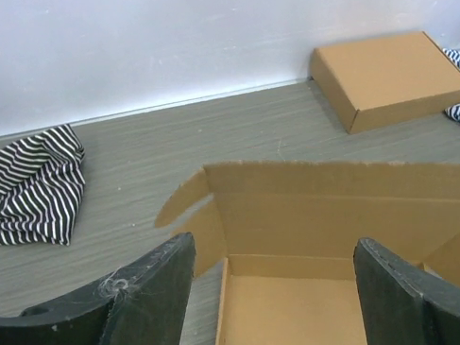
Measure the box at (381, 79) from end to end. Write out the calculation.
Real span ≈ 26.7 cm
Edge pixels: (324, 93), (451, 63)
Span in the image = √((451 - 324)² + (93 - 63)²) = 130 px
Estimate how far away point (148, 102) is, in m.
0.68
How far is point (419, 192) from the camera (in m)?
0.31
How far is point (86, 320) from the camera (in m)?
0.07
